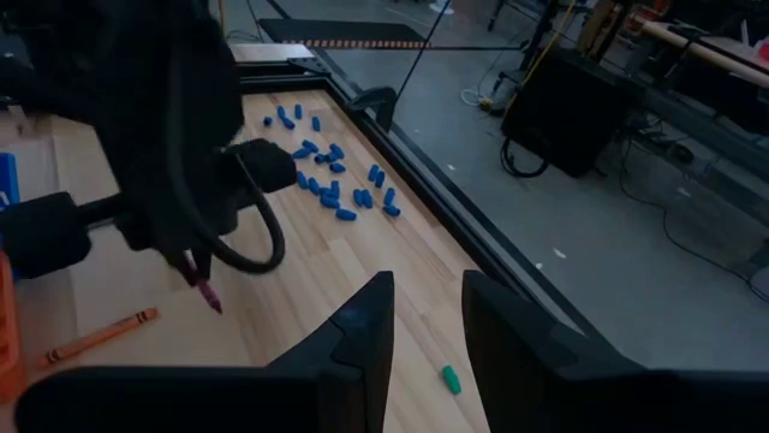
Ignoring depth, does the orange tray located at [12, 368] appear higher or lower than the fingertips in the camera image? lower
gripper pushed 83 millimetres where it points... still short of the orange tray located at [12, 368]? yes
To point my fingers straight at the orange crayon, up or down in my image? down
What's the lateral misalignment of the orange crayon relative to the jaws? left 230 millimetres
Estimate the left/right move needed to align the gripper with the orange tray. left 255 millimetres
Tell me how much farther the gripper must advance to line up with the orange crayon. 171 millimetres
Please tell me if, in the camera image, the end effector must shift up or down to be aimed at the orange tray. down
